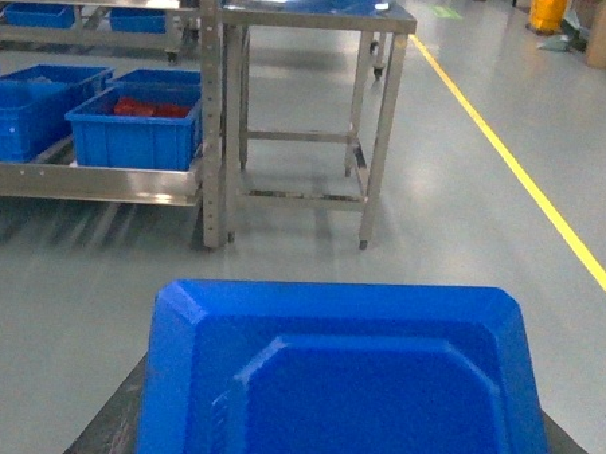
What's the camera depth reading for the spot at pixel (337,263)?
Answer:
1.9 m, roughly.
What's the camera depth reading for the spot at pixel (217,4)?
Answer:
1.4 m, roughly.
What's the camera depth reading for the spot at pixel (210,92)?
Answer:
1.5 m, roughly.
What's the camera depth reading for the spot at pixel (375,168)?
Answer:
1.8 m, roughly.
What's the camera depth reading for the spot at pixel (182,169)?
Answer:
1.6 m, roughly.
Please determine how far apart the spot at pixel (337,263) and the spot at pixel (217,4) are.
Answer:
About 0.9 m.
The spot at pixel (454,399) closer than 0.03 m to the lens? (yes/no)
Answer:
No
